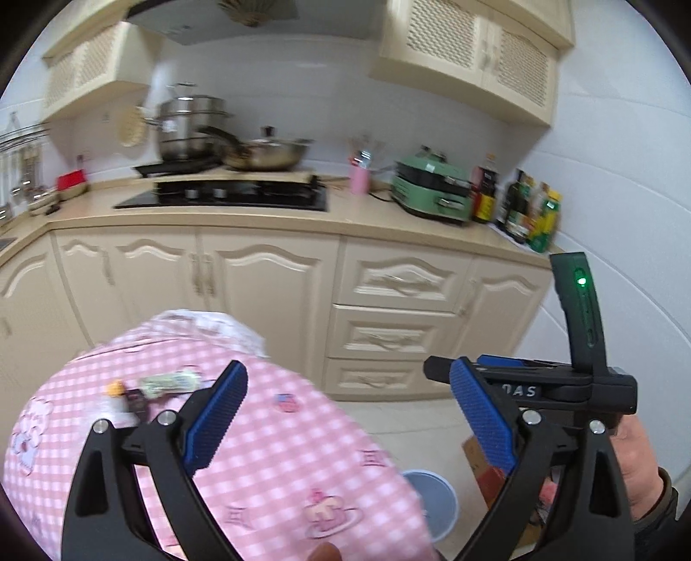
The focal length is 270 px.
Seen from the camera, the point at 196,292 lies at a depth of 75 centimetres.
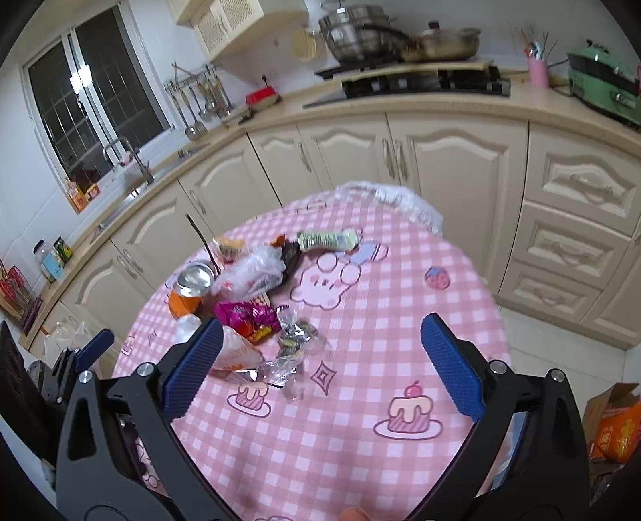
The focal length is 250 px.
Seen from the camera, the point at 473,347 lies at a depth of 8 centimetres.
